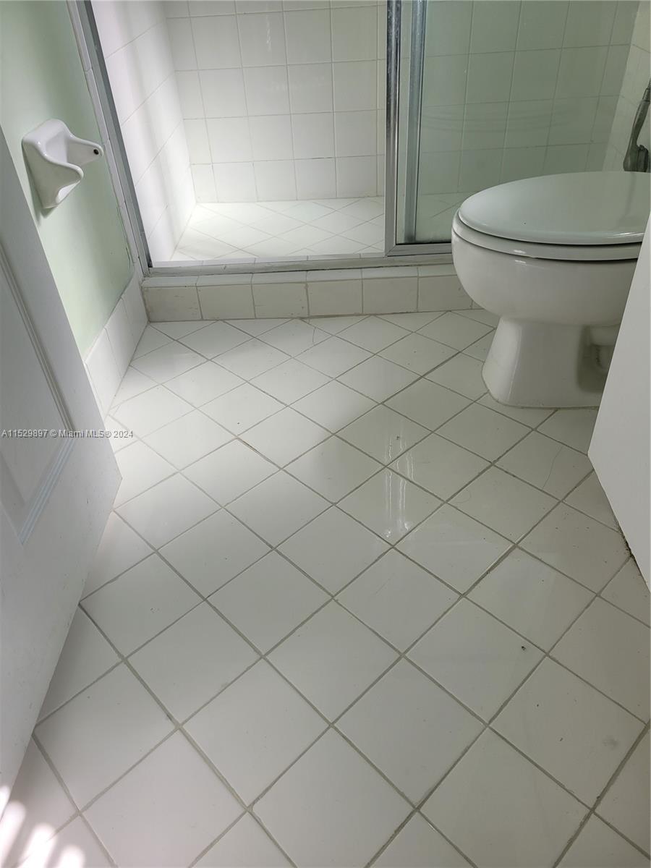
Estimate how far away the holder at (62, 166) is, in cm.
126.7
